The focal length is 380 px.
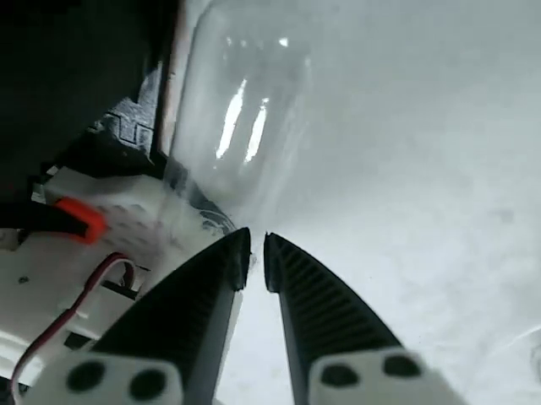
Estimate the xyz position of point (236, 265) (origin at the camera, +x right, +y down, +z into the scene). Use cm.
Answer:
(-1.4, 2.0, 12.3)

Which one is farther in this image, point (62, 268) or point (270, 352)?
point (270, 352)

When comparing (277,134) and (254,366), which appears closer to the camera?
(277,134)

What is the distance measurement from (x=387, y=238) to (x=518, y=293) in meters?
0.067

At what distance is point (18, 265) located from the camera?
15.4 centimetres

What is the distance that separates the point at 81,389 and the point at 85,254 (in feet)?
0.365

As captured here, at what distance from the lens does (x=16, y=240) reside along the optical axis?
0.158 metres

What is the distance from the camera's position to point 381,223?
167 mm

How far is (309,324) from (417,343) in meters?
0.140

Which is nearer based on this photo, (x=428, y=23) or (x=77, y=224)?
(x=428, y=23)

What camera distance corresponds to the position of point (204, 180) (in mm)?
177

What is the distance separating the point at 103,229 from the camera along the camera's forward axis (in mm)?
174

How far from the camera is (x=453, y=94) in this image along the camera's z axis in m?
0.132

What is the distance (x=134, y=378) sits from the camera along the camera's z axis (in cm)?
7.4

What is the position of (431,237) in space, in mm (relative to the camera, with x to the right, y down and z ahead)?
(67, 15, 167)

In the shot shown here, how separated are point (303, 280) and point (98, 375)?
5.7 centimetres

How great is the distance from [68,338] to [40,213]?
0.173ft

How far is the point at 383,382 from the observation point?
2.95 inches

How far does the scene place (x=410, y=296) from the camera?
0.618 feet

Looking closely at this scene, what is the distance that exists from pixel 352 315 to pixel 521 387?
18.4cm

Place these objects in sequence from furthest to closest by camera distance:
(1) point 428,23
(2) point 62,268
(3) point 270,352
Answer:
(3) point 270,352 > (2) point 62,268 > (1) point 428,23

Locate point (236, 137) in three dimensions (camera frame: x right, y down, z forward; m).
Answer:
(-0.018, -0.028, 0.163)

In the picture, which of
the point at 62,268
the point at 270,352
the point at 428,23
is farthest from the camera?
the point at 270,352
